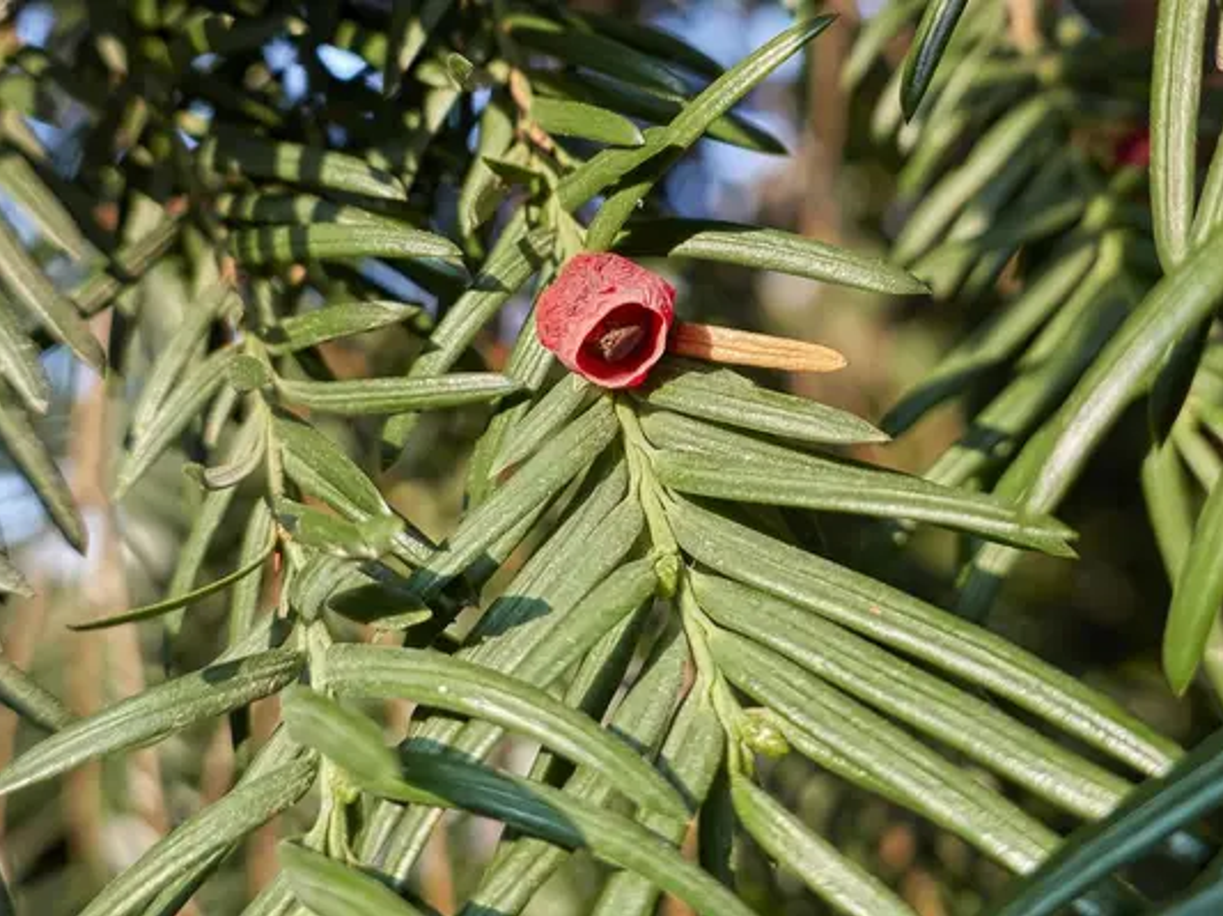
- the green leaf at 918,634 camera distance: 0.150 m
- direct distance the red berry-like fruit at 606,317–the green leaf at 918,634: 0.029 m
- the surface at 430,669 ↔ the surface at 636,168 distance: 0.038 m
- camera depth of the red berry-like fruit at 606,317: 0.160 m
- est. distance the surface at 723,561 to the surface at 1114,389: 0.026 m
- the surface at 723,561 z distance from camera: 0.156 m
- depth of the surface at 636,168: 0.163 m
